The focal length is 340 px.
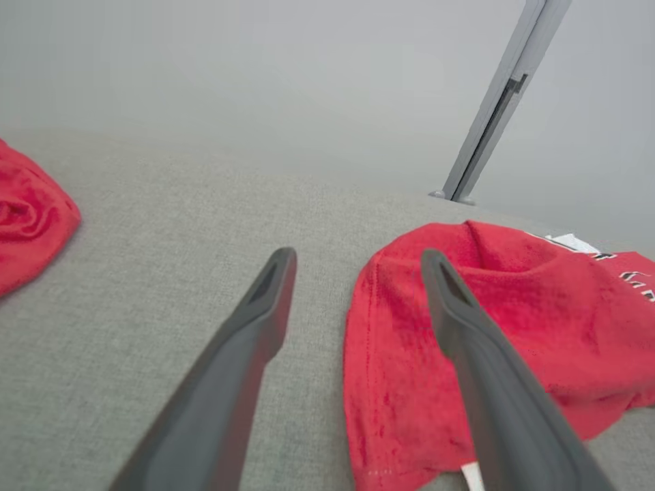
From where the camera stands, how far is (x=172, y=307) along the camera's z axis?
0.21m

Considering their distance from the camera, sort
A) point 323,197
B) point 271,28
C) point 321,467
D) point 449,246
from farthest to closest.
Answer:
point 271,28
point 323,197
point 449,246
point 321,467

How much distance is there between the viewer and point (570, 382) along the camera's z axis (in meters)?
0.16

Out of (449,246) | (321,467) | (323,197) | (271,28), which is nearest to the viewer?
(321,467)

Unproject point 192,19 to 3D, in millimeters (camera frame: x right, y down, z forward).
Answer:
(-229, -383, 571)

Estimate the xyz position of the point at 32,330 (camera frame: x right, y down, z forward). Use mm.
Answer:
(-156, 45, 191)

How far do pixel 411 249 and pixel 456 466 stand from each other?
131 millimetres

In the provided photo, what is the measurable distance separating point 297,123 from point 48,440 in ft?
1.96

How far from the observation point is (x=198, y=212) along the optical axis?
0.962ft

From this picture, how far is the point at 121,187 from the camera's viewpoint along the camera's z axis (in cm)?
30.7

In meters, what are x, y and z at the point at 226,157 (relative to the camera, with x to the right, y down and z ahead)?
(-0.115, -0.103, 0.399)

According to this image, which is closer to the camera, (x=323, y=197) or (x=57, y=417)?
(x=57, y=417)

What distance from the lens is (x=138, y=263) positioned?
0.775 feet

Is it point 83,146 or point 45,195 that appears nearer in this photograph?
point 45,195

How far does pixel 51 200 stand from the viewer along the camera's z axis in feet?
0.82

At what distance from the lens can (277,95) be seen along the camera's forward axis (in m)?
0.63

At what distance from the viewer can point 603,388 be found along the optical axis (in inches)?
6.37

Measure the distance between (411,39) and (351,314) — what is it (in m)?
0.53

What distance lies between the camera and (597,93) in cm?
54.8

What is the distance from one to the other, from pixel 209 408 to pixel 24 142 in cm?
42.1

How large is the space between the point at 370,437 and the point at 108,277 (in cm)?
18.5

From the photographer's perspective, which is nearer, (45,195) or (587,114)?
(45,195)

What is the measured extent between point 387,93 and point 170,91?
16.08 inches
